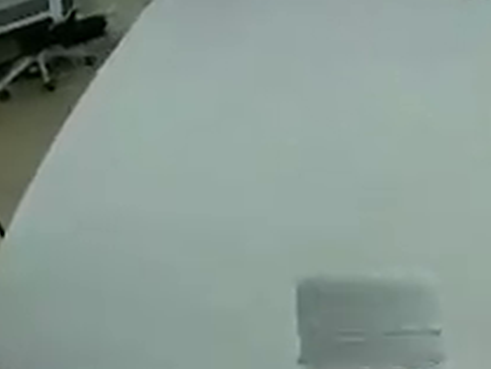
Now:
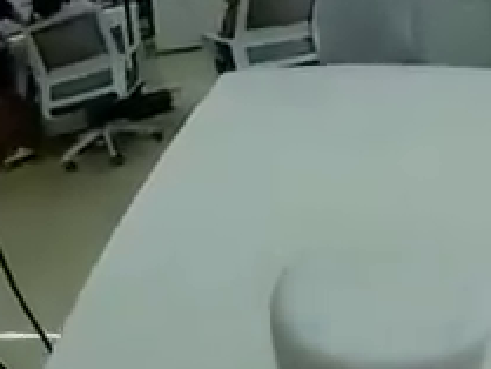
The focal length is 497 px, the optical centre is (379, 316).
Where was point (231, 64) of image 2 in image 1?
out of view
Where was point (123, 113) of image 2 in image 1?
[57, 40]
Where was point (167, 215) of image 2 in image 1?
[118, 106]
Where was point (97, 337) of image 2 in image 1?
[57, 205]
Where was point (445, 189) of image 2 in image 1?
[371, 83]
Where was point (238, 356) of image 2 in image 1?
[185, 209]
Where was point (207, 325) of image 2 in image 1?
[157, 188]
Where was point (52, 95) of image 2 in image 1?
out of view
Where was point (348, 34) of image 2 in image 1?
out of view
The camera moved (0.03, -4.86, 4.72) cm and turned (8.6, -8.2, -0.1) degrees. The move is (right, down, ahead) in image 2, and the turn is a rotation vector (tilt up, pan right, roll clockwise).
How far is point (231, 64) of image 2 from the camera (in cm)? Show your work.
Match in image 1: out of view, so can't triangulate
Estimated depth ≈ 206.2 cm
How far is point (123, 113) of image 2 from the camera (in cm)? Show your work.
Match in image 1: (57, 40)
Lens distortion: too large to triangulate
Estimated depth ≈ 253.0 cm
